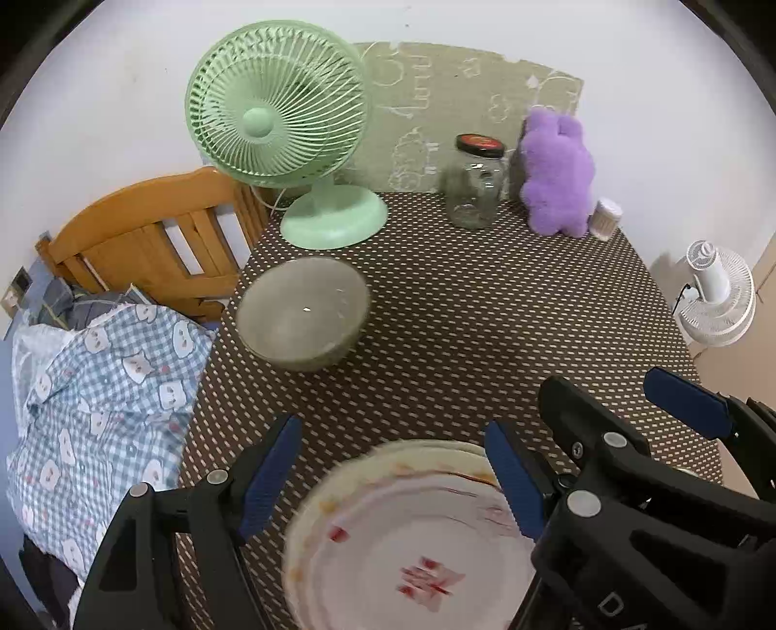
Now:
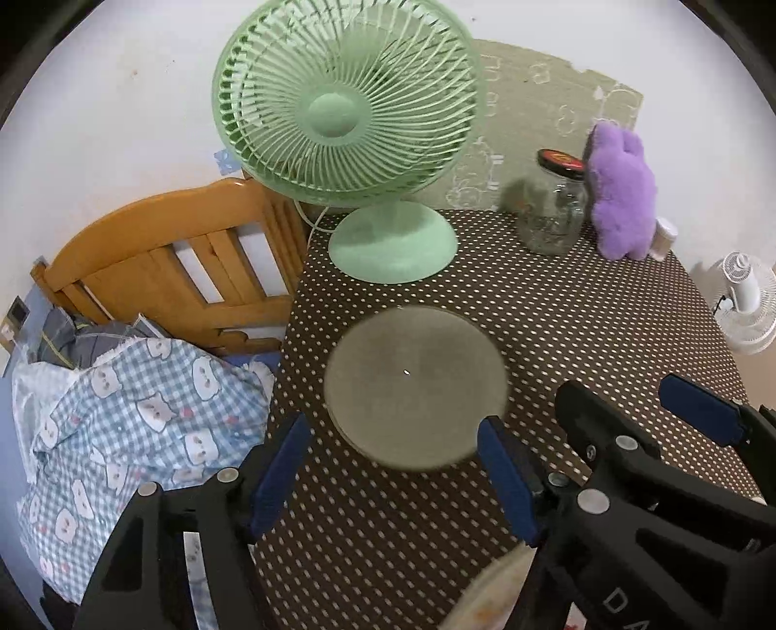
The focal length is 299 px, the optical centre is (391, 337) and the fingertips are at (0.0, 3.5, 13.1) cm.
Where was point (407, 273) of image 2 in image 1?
[336, 241]
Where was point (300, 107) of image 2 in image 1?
[238, 117]
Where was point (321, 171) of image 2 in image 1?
[255, 161]
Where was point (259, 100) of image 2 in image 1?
[215, 110]
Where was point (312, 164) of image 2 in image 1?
[248, 156]
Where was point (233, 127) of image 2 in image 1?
[199, 130]
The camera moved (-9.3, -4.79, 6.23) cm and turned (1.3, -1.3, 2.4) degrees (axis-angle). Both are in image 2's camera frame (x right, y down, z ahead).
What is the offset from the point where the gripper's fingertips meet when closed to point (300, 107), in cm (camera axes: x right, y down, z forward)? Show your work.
In image 1: (238, 117)
Lens distortion: too large to triangulate
Estimated depth ~ 15.0 cm
Right of the camera ~ -6.1 cm
Down from the camera ~ -15.4 cm
From the fingertips = (right, down, depth) - fingertips = (-6.1, -15.4, 15.0) - (0.0, 3.5, 13.1) = (-6.1, -18.9, 1.9) cm
Between the fingers? no
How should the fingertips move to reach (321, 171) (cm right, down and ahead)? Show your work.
In image 1: (255, 161)
Lens distortion: too large to triangulate
Estimated depth ~ 20.0 cm
Right of the camera ~ -5.4 cm
Down from the camera ~ -12.8 cm
From the fingertips = (right, down, depth) - fingertips = (-5.4, -12.8, 20.0) - (0.0, 3.5, 13.1) = (-5.4, -16.3, 6.9) cm
Between the fingers? no
